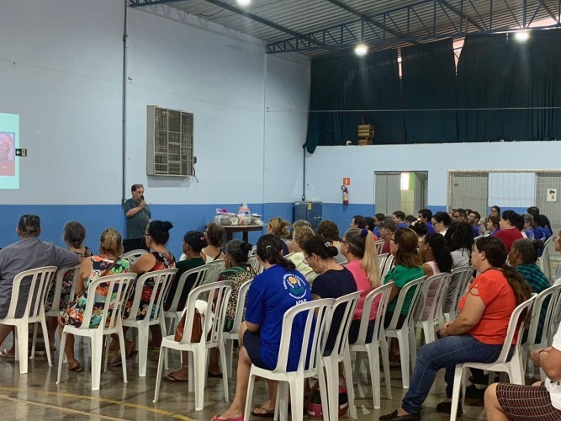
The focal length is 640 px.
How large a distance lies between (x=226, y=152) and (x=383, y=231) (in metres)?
5.71

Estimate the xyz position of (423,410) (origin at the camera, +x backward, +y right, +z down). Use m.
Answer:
(-4.09, 0.91, 1.27)

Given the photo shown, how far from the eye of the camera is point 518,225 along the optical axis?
750cm

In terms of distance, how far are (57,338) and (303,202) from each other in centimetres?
981

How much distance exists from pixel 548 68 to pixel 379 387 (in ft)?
35.3

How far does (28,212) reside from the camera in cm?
911

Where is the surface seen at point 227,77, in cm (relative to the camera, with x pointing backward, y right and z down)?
(-1288, -106, -265)

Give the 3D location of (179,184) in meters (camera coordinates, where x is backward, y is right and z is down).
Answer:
(-11.83, -1.85, -0.47)

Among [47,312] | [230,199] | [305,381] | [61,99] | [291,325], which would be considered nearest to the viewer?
[291,325]

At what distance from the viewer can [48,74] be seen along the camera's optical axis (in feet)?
30.6

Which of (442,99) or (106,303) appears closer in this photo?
(106,303)

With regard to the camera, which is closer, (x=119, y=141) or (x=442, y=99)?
(x=119, y=141)

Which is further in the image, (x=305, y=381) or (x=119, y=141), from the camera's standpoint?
(x=119, y=141)

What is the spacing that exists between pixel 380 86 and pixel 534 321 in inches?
442

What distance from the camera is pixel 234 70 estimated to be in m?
13.1

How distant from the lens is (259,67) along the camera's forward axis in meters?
13.8

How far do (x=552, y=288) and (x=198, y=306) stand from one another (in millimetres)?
2259

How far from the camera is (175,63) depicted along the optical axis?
1161 cm

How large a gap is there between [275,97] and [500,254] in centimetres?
1109

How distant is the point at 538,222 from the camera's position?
8940mm

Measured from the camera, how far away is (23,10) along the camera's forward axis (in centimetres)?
891

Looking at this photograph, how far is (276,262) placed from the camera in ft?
11.9

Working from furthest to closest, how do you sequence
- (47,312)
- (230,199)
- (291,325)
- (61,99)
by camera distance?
(230,199) → (61,99) → (47,312) → (291,325)
